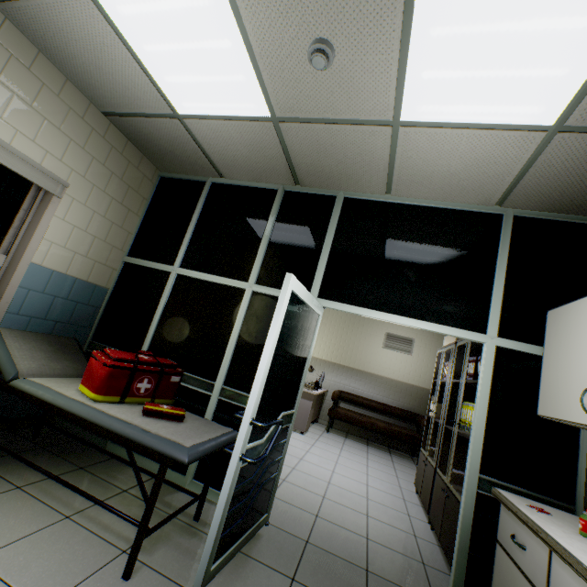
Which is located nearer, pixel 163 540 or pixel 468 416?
pixel 163 540

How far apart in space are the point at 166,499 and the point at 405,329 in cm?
669

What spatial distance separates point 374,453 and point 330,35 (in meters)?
6.71

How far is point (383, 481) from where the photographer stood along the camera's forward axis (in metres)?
4.56

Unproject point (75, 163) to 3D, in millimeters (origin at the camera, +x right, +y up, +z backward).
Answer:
(-2200, 1311, -2965)

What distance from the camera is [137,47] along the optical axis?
220 centimetres

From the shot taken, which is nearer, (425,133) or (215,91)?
(425,133)

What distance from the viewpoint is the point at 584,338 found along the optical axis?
5.90 ft

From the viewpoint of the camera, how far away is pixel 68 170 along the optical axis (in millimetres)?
2914

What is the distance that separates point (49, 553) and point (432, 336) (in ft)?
25.3

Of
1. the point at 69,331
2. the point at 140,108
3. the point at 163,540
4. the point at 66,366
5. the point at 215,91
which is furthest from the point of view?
the point at 69,331

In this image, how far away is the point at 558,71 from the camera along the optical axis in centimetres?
161

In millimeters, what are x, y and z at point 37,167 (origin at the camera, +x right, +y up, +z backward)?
(-2276, 1120, -2605)

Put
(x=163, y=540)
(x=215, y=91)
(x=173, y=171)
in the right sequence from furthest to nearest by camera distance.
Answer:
(x=173, y=171)
(x=215, y=91)
(x=163, y=540)

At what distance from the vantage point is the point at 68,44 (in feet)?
7.70

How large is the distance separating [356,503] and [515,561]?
2.05m

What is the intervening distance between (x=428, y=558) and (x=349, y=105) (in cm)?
401

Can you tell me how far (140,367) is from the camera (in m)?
2.33

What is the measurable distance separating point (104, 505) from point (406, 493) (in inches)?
160

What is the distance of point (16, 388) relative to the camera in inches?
84.4

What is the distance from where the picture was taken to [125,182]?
3.52m

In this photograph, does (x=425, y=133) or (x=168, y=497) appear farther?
(x=168, y=497)

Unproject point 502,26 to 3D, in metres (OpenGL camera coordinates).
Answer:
(1.06, 1.35, -1.49)
